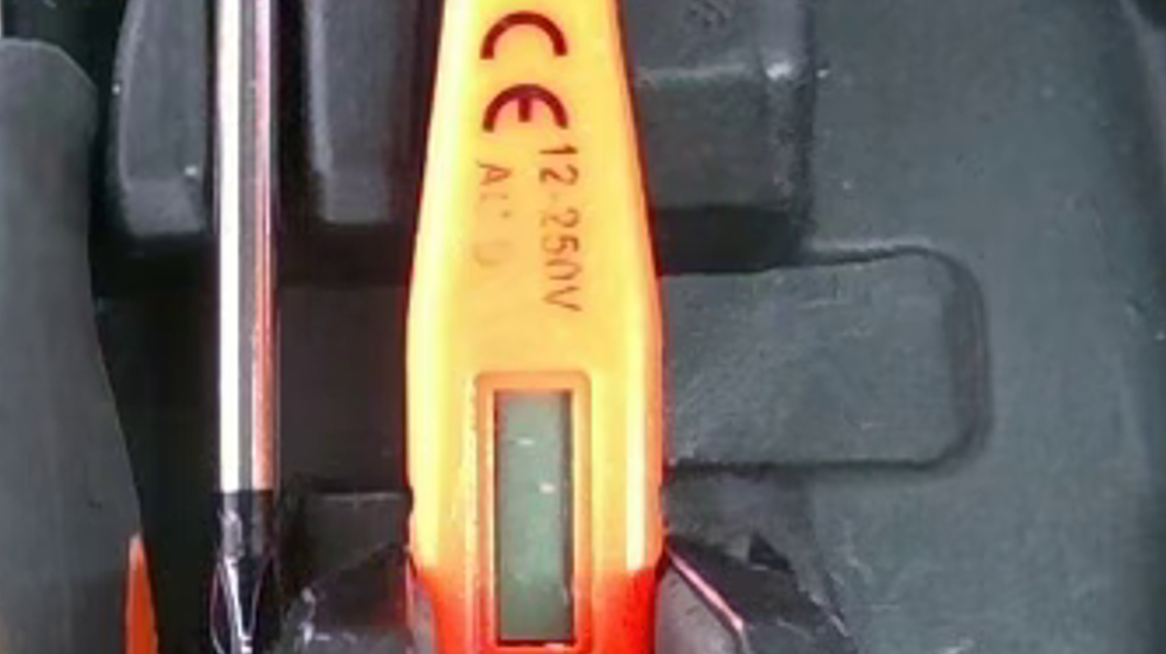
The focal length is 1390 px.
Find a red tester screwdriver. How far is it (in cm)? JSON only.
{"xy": [530, 480], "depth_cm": 9.2}
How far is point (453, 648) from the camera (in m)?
0.093
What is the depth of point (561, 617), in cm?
9.2
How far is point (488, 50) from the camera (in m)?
0.092
